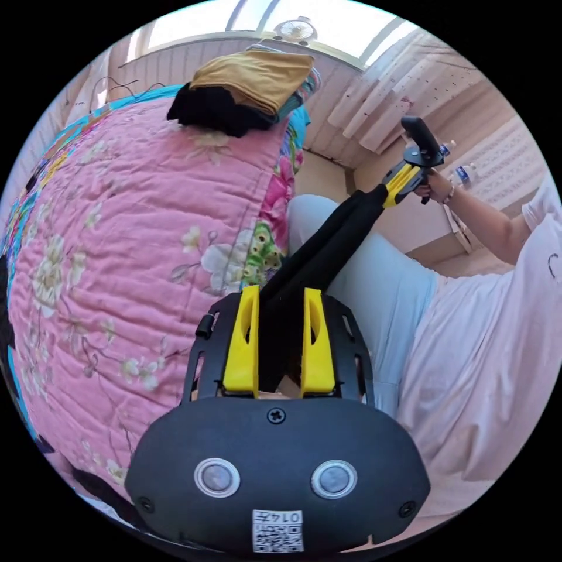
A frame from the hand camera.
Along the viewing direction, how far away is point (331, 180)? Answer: 129.0 cm
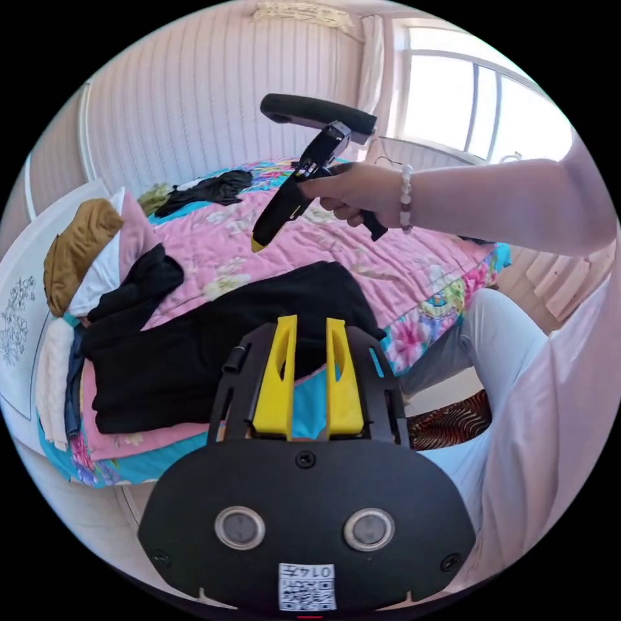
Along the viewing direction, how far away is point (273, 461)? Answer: 4.5 cm
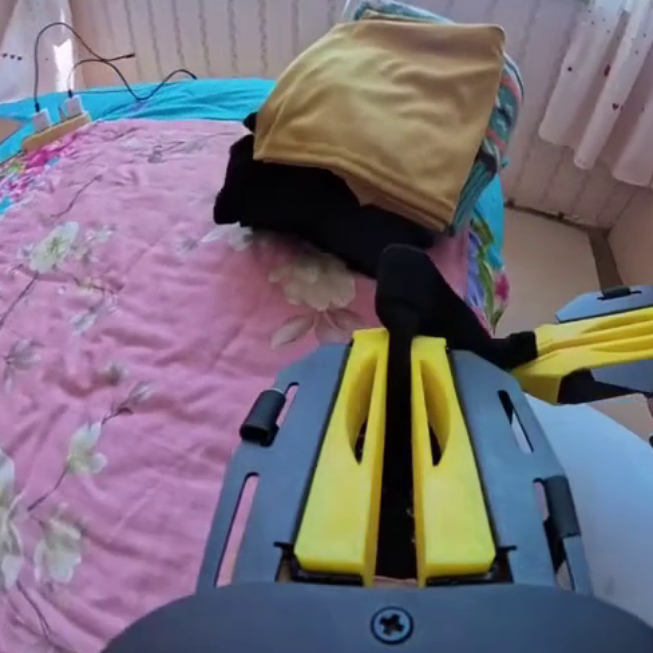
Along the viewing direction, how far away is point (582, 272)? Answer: 132.2 cm
